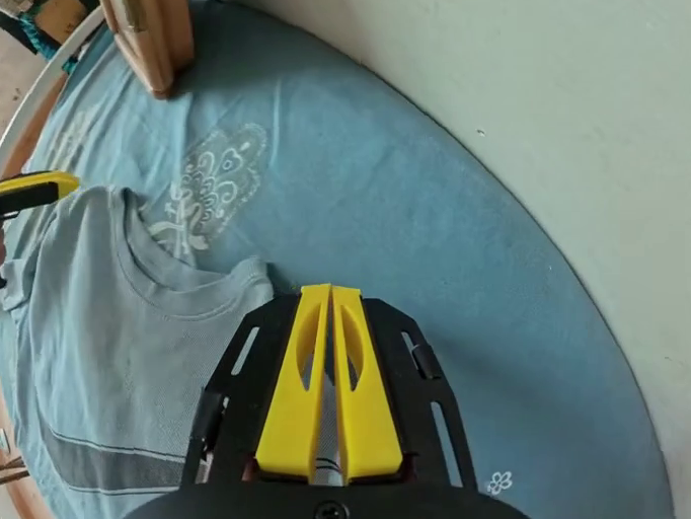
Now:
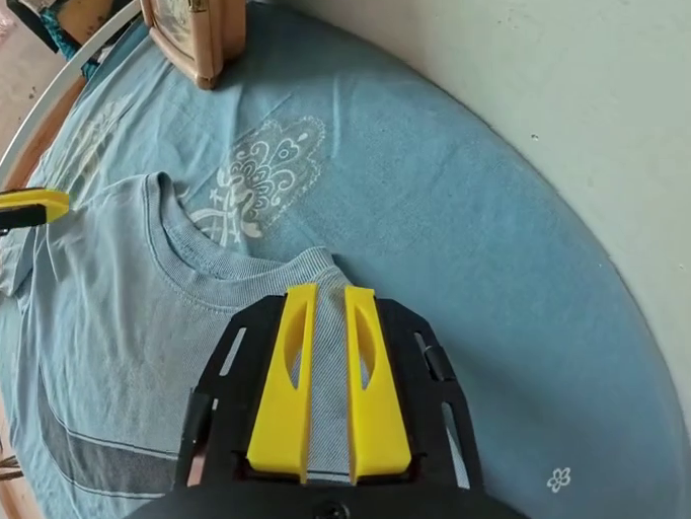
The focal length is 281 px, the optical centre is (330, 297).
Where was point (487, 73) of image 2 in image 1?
[424, 66]
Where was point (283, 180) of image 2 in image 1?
[226, 192]
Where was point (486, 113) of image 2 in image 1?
[429, 107]
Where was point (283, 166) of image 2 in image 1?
[226, 178]
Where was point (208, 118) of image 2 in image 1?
[163, 129]
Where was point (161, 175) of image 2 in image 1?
[124, 190]
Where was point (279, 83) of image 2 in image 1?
[226, 90]
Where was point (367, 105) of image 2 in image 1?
[305, 109]
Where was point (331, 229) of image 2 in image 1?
[267, 240]
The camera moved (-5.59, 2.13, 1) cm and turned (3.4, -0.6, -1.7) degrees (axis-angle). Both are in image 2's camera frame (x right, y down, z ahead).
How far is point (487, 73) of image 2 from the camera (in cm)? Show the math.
Match in image 1: (424, 66)
Lens distortion: too large to triangulate
Depth ≈ 18.6 cm
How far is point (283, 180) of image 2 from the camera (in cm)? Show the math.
Match in image 1: (226, 192)
Lens distortion: too large to triangulate
Depth ≈ 26.9 cm
